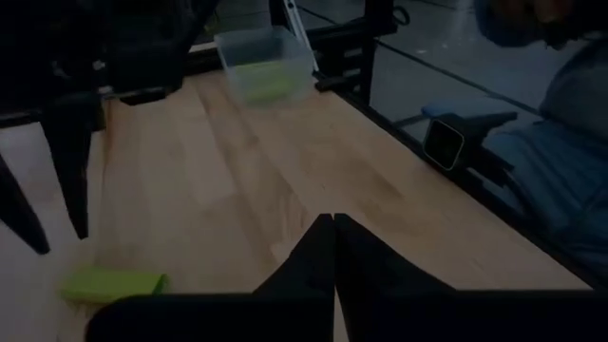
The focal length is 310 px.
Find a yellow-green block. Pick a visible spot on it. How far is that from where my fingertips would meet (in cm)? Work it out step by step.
Where the fingertips would meet: at (334, 227), depth: about 11.0 cm
Yellow-green block: at (96, 286), depth: about 22.7 cm
Forward = object depth - fingertip depth = 22.7 - 11.0 = 11.7 cm
Right of the fingertips: about -16.6 cm
Down from the fingertips: about 6.5 cm
Distance = sqrt(forward^2 + right^2 + down^2) = sqrt(11.7^2 + (-16.6)^2 + 6.5^2) = 21.3 cm
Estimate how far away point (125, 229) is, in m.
0.29
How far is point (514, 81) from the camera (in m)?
2.27
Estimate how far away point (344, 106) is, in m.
0.45
